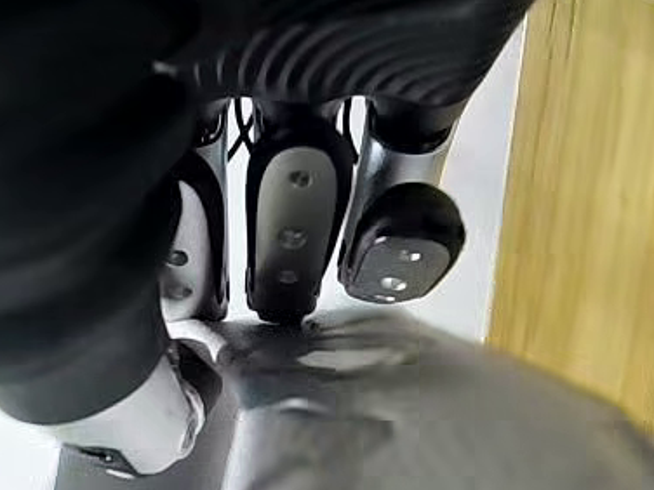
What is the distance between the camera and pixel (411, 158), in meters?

0.111 meters from the camera.

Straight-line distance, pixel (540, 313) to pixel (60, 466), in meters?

Just about 0.279 meters.

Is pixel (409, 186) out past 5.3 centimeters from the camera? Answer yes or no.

Yes

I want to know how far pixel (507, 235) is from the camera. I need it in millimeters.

Looks like 324 millimeters.

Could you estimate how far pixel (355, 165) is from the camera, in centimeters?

Looks like 11.9 centimeters.

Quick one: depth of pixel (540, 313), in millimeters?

Roughly 319 millimeters from the viewpoint.

